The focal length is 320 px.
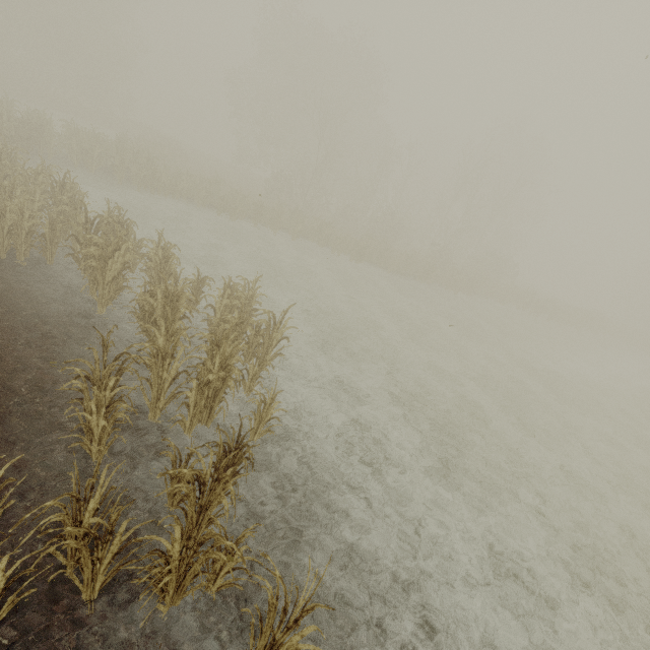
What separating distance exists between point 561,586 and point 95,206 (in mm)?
19525

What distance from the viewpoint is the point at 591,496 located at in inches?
367

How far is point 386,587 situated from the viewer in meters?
4.95

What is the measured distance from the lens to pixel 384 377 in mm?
10633

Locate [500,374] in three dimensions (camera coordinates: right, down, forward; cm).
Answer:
(804, 226, 1492)

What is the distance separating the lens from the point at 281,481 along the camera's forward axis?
5.82m

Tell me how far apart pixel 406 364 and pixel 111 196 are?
16.4 metres

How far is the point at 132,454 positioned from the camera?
17.1ft

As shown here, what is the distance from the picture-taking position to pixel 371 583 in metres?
4.91

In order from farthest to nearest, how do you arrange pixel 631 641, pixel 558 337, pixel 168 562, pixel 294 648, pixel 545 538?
1. pixel 558 337
2. pixel 545 538
3. pixel 631 641
4. pixel 168 562
5. pixel 294 648

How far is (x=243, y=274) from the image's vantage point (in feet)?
45.3

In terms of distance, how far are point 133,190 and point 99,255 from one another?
13.7 m

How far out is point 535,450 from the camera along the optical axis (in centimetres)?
1032

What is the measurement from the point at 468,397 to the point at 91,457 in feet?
36.4

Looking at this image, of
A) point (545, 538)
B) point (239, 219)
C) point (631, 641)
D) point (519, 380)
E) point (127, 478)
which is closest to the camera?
point (127, 478)

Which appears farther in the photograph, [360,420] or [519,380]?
[519,380]

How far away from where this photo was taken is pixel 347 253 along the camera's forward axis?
24.9 meters

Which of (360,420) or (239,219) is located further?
(239,219)

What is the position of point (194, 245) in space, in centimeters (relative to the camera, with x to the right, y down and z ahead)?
(-589, -360, 1468)

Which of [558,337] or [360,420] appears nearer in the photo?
[360,420]
